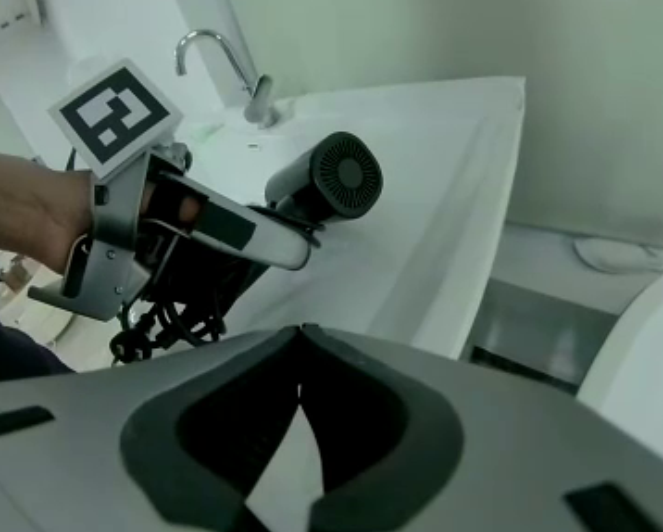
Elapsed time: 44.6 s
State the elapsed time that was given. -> 44.6 s
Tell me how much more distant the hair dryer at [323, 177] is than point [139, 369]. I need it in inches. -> 4.8 inches
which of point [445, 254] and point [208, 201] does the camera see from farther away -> Point [445, 254]
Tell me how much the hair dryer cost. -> I can't tell its price from the photo.
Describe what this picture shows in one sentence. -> A hand operates a gripper device with a square black-and-white marker on it, next to a dark hair dryer over a white sink with a chrome faucet, while another gripper's dark jaws fill the bottom of the view.
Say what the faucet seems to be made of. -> Shiny, chrome-like metal
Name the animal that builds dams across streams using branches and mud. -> Beavers build dams across streams using branches and mud.
